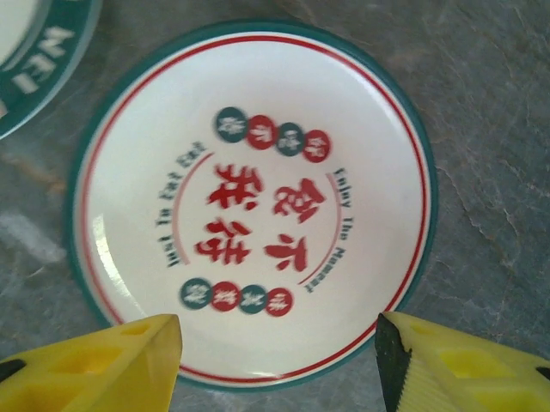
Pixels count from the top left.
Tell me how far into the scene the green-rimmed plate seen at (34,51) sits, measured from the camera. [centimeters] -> I'd say 12.9cm.
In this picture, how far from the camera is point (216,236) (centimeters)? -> About 16.9cm from the camera.
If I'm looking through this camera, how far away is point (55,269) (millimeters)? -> Its depth is about 157mm.
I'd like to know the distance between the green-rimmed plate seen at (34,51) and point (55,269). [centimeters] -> Looks like 9.4cm.
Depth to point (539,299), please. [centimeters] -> It's 24.1cm away.
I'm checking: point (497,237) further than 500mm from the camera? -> No
